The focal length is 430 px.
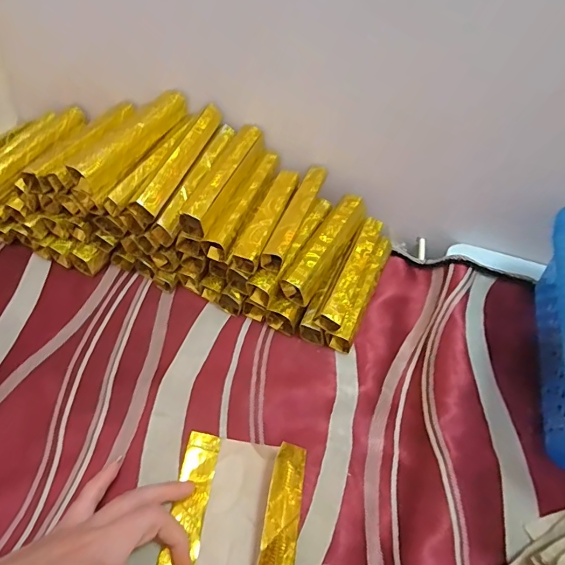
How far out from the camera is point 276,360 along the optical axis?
0.36 m

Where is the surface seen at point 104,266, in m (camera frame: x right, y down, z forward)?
(-0.172, -0.015, 0.397)

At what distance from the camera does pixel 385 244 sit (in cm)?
43.2

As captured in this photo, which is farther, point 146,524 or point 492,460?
point 492,460

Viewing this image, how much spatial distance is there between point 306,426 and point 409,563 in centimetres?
11.0

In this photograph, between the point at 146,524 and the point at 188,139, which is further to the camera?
the point at 188,139

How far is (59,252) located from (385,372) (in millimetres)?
316

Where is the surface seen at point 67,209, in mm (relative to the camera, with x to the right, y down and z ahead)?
(-192, -64, 370)

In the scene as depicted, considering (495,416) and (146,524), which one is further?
(495,416)

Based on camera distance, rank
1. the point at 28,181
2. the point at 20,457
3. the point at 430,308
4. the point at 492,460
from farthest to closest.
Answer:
the point at 430,308 > the point at 28,181 > the point at 492,460 > the point at 20,457

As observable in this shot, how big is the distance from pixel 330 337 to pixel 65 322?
0.761ft

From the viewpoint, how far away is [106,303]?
1.222 feet

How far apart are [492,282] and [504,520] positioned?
8.59 inches

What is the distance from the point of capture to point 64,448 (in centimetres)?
28.3

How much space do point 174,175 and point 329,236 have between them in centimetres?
14.4

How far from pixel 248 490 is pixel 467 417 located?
179 mm

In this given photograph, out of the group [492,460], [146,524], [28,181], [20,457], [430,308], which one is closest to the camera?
[146,524]

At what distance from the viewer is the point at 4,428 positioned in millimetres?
283

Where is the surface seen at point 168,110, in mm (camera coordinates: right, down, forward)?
(-105, -155, 401)

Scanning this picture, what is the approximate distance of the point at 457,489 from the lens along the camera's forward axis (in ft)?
0.97

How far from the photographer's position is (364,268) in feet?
1.31

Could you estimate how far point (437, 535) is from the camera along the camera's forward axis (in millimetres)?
280

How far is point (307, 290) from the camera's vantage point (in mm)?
363
